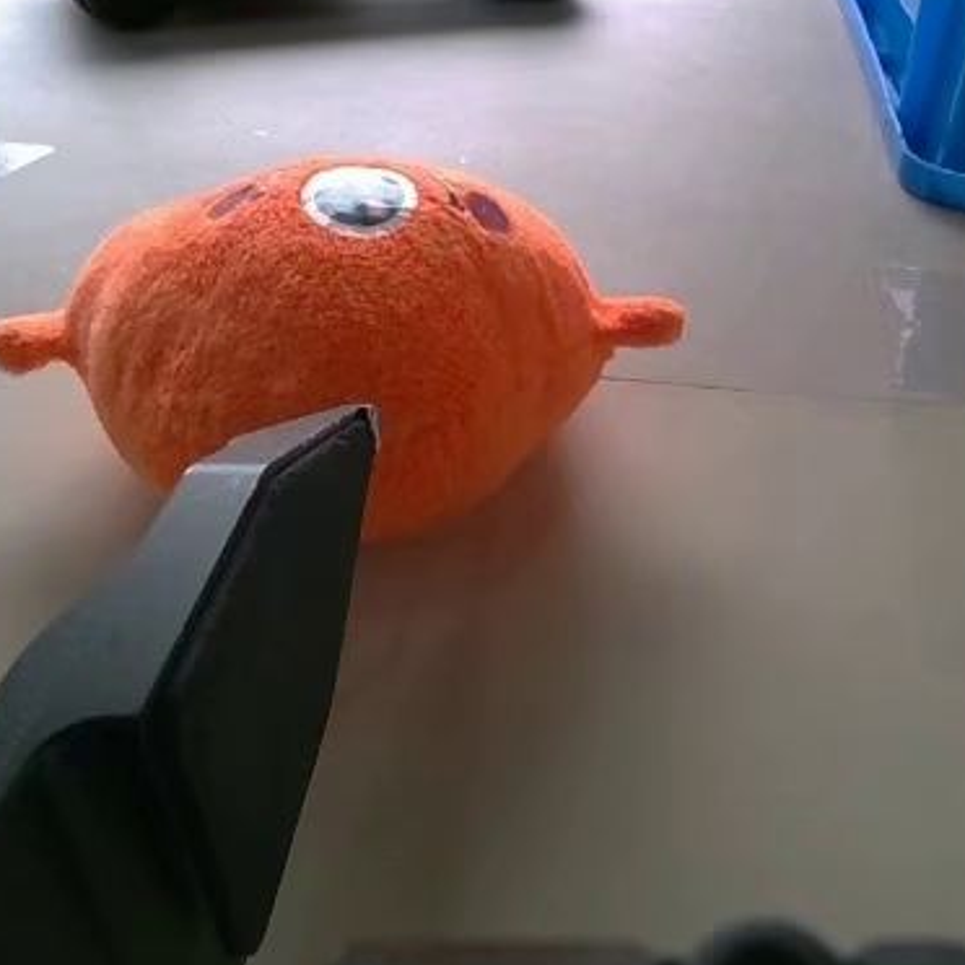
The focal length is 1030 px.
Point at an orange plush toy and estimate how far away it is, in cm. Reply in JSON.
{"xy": [333, 328], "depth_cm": 15.1}
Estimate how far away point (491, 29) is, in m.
0.44
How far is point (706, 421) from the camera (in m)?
0.21
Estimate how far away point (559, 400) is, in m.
0.18
